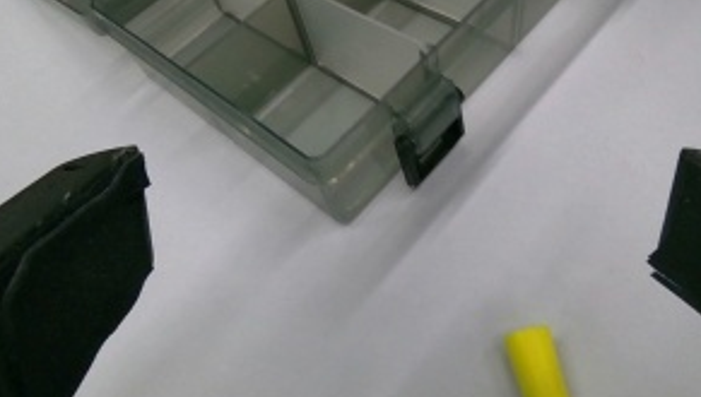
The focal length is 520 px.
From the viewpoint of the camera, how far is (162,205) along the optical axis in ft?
0.64

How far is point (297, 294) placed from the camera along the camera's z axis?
0.17 m

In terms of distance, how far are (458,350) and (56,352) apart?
0.11 meters

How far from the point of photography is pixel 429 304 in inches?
6.13

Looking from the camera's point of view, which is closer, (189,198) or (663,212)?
(663,212)

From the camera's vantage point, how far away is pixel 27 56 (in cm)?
26.0

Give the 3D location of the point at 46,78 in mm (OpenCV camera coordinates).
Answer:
(-143, -57, 248)

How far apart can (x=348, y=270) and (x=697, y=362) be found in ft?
0.32

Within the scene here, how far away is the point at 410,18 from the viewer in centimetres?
21.7

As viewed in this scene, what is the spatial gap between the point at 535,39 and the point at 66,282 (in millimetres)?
183

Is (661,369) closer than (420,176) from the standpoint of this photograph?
Yes

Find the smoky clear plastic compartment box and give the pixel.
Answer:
(340, 56)

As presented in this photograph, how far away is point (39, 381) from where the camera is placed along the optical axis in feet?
0.22

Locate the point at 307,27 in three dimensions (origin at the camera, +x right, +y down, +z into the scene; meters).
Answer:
(-0.016, -0.064, 0.192)

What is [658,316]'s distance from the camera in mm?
141

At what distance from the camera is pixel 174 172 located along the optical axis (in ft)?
0.66

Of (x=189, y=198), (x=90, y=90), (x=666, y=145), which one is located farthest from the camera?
(x=90, y=90)

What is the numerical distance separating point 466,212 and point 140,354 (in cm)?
11.1
